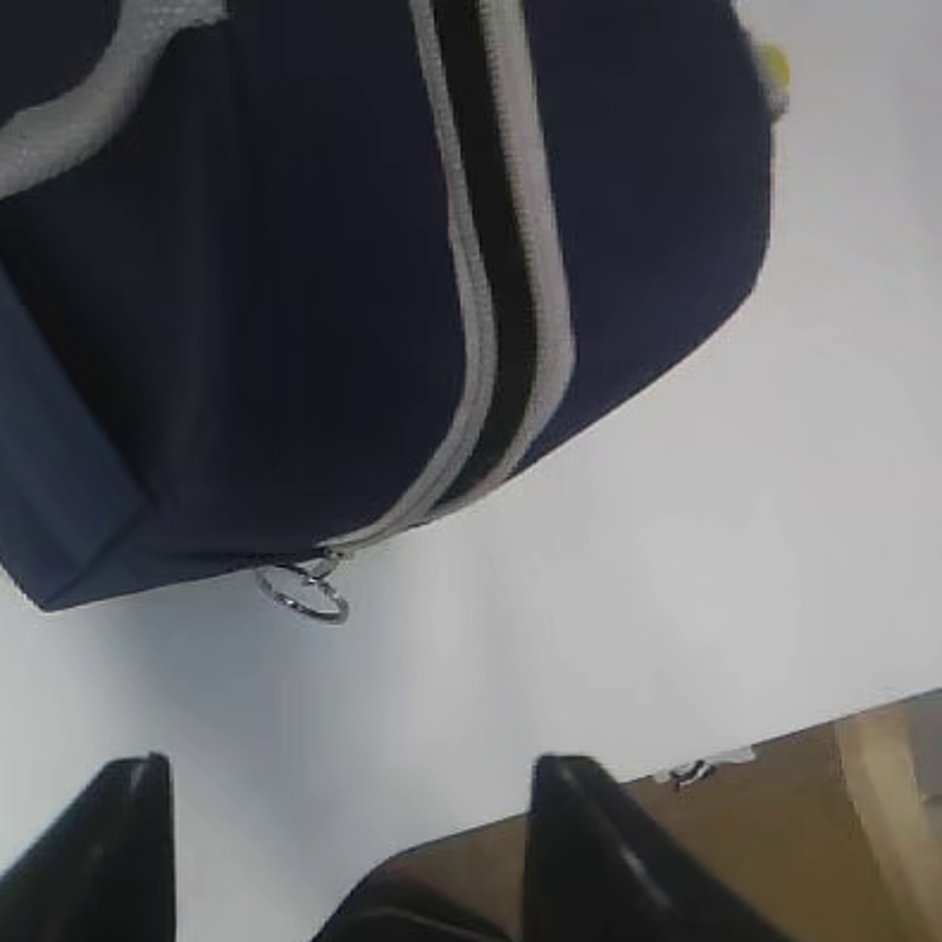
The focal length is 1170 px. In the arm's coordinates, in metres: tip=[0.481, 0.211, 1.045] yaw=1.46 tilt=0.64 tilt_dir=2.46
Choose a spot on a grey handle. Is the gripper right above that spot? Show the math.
Grey handle: at (58, 132)
Where the gripper would land: (23, 770)
Gap right in the image ≈ -0.022 m (measured in the arm's xy plane; from this camera angle, the point appears right of the landing spot)
Gap up in the image ≈ 0.119 m
Image right, in the arm's axes = (cos(yaw), sin(yaw)) = (cos(1.46), sin(1.46)) = (0.111, 0.994)
Image up, in the arm's axes = (-sin(yaw), cos(yaw)) = (-0.994, 0.111)
Move = gap right × image right + gap up × image up = -0.022 × (0.111, 0.994) + 0.119 × (-0.994, 0.111) = (-0.121, -0.009) m
New position = tip + move = (0.481, 0.211) + (-0.121, -0.009) = (0.360, 0.202) m
Distance to move = √((-0.121)² + (-0.009)²) = 0.121 m
Lined up (within 0.02 m)? 0.121 ≥ 0.02, so no
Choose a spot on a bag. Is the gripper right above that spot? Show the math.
Bag: at (270, 275)
Where the gripper would land: (23, 770)
Gap right in the image ≈ 0.014 m
Gap up in the image ≈ 0.094 m
Image right, in the arm's axes = (cos(yaw), sin(yaw)) = (cos(1.46), sin(1.46)) = (0.111, 0.994)
Image up, in the arm's axes = (-sin(yaw), cos(yaw)) = (-0.994, 0.111)
Move = gap right × image right + gap up × image up = 0.014 × (0.111, 0.994) + 0.094 × (-0.994, 0.111) = (-0.092, 0.024) m
New position = tip + move = (0.481, 0.211) + (-0.092, 0.024) = (0.389, 0.235) m
Distance to move = √((-0.092)² + 0.024²) = 0.095 m
Lined up (within 0.02 m)? 0.095 ≥ 0.02, so no
